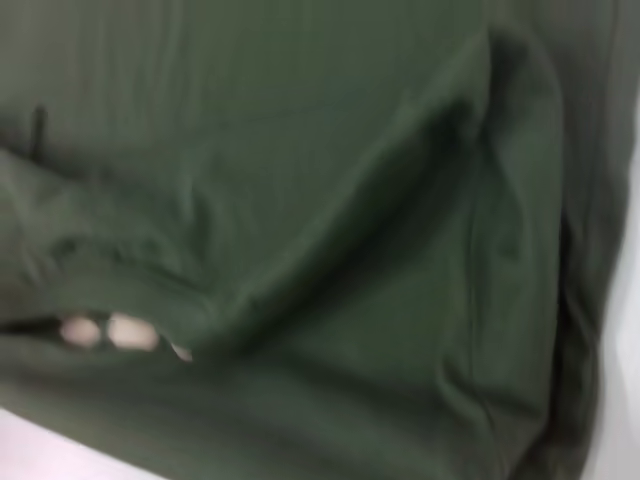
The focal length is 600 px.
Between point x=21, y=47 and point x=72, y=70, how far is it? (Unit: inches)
2.6 in
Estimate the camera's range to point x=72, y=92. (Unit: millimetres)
423 mm
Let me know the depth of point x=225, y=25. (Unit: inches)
13.9 in
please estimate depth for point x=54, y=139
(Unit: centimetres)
42.8 cm
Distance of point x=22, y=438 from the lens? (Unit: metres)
0.396 m
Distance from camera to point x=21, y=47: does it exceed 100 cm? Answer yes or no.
no
